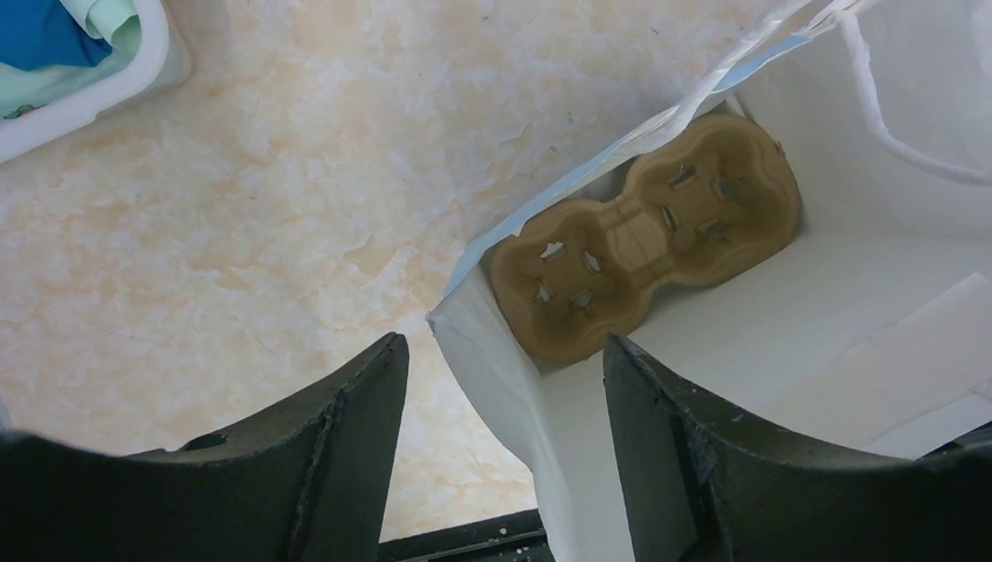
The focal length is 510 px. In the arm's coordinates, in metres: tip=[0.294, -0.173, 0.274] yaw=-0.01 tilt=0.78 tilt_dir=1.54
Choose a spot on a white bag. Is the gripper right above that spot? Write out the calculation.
White bag: at (880, 122)
Spot straight below the gripper: (496, 280)
Gap right in the picture ≈ 0.179 m
Gap up in the picture ≈ 0.087 m
Picture right, in the arm's axes = (cos(yaw), sin(yaw)) = (cos(-0.01), sin(-0.01)) = (1.000, -0.010)
Picture up, in the arm's axes = (-sin(yaw), cos(yaw)) = (0.010, 1.000)
Move = gap right × picture right + gap up × picture up = 0.179 × (1.000, -0.010) + 0.087 × (0.010, 1.000) = (0.180, 0.085) m
New position = tip + move = (0.294, -0.173) + (0.180, 0.085) = (0.474, -0.088) m
Length of the move = √(0.180² + 0.085²) = 0.199 m
Lined up (within 0.02 m)? 0.199 ≥ 0.02, so no
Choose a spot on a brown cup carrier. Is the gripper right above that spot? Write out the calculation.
Brown cup carrier: at (701, 219)
Spot straight below the gripper: (496, 280)
Gap right in the picture ≈ 0.156 m
Gap up in the picture ≈ 0.046 m
Picture right, in the arm's axes = (cos(yaw), sin(yaw)) = (cos(-0.01), sin(-0.01)) = (1.000, -0.010)
Picture up, in the arm's axes = (-sin(yaw), cos(yaw)) = (0.010, 1.000)
Move = gap right × picture right + gap up × picture up = 0.156 × (1.000, -0.010) + 0.046 × (0.010, 1.000) = (0.156, 0.044) m
New position = tip + move = (0.294, -0.173) + (0.156, 0.044) = (0.450, -0.129) m
Length of the move = √(0.156² + 0.044²) = 0.162 m
Lined up (within 0.02 m)? 0.162 ≥ 0.02, so no
